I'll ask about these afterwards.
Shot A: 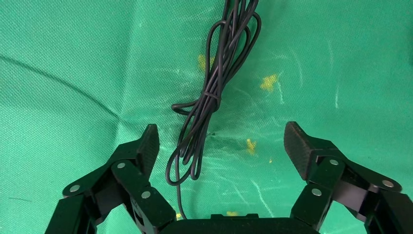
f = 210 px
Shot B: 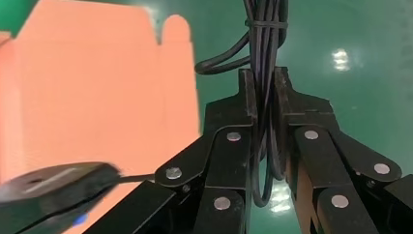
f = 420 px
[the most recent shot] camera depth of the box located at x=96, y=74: 46.7 centimetres
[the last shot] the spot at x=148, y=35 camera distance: 51.5 centimetres
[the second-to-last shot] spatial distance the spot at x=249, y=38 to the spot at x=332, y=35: 7.4 centimetres
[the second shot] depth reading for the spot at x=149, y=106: 50.7 centimetres
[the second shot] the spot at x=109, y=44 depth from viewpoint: 48.0 centimetres
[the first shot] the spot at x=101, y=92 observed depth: 15.9 centimetres
